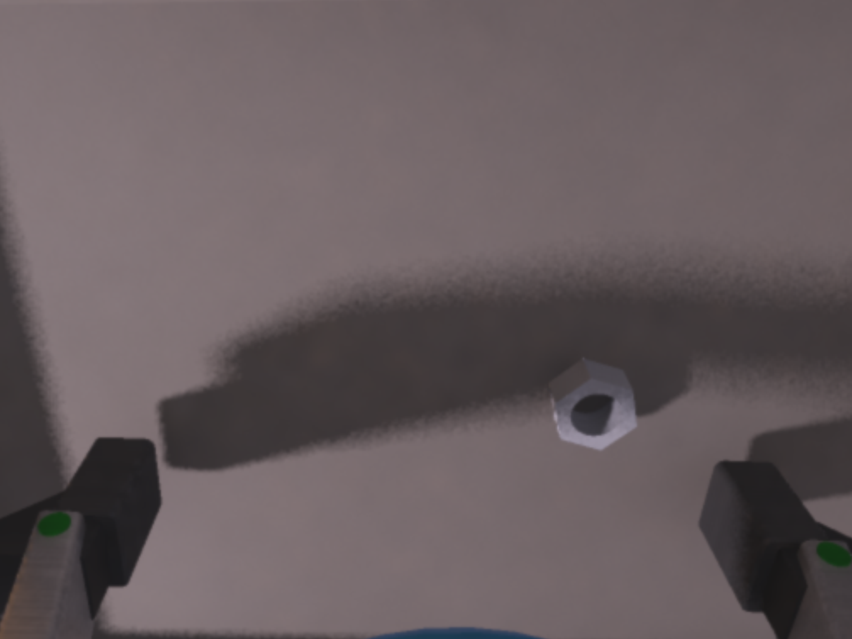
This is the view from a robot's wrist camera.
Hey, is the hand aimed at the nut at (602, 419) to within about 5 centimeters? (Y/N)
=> Y
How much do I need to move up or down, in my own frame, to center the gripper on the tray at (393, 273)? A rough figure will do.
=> 4 centimeters up
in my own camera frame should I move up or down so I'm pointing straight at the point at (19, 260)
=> Up
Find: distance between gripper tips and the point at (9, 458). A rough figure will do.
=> 8 centimeters
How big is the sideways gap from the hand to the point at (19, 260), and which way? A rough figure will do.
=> 7 centimeters left
